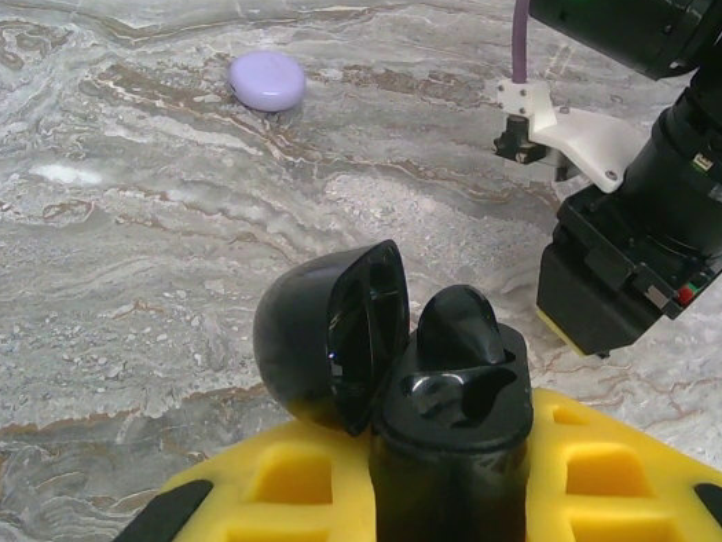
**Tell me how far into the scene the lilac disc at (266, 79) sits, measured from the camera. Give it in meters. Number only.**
0.350

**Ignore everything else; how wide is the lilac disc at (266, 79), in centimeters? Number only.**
4.8

